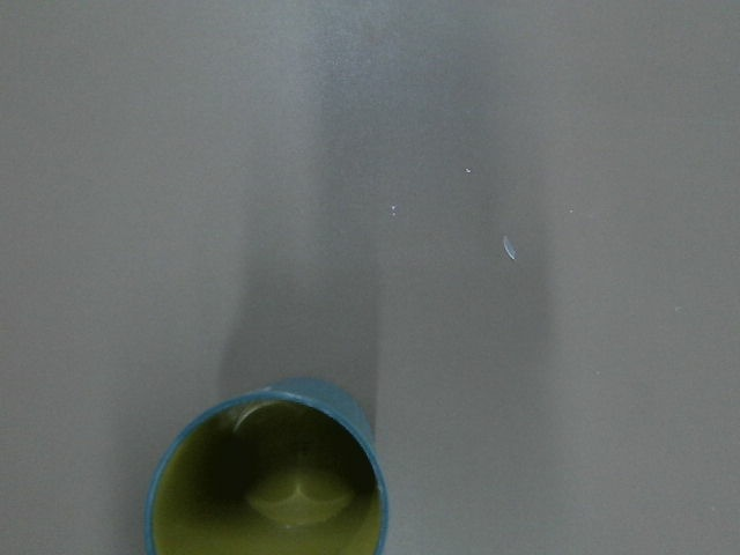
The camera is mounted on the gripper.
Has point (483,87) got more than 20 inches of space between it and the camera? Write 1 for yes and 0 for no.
0
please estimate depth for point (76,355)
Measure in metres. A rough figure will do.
The depth is 0.29 metres.
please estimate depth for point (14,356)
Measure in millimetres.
Depth: 283 millimetres.
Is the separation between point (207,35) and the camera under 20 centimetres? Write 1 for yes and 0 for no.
0
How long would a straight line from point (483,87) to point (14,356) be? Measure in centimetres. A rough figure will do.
About 30 centimetres.
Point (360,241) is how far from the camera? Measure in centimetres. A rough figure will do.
Roughly 30 centimetres.
